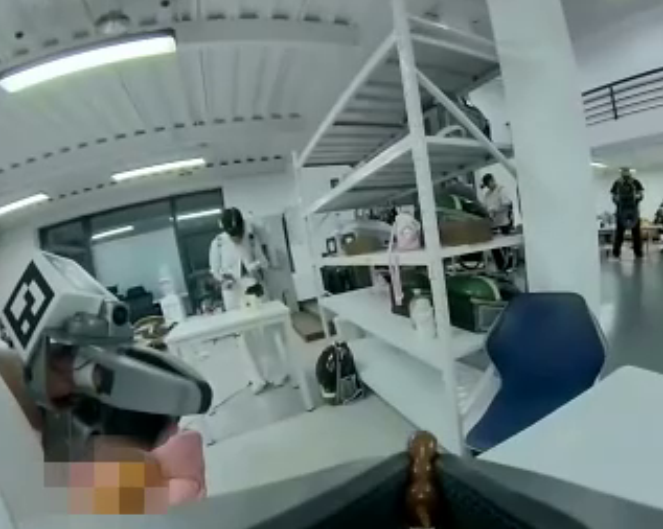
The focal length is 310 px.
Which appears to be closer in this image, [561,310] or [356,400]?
[561,310]

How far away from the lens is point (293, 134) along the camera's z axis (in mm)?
4647

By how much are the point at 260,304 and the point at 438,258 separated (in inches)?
70.96

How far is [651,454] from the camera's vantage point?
31.5 cm

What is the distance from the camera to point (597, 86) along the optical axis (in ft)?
15.419

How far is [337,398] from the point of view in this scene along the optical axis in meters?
2.221

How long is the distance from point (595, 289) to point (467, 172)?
0.973 m

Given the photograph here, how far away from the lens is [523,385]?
3.302ft

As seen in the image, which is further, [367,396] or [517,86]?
[367,396]

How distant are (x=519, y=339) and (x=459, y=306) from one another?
0.417 m

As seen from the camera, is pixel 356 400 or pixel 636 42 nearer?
pixel 356 400

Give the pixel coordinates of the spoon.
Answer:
(421, 481)

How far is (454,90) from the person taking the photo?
1592 millimetres

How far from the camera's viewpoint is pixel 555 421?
523 mm

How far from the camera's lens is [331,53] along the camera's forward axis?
2.931 metres

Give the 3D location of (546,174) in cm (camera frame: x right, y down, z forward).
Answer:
(80.7, -38.4, 103.2)

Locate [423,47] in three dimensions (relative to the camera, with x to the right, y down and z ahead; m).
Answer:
(0.327, -0.935, 1.199)

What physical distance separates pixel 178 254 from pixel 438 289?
5.860m
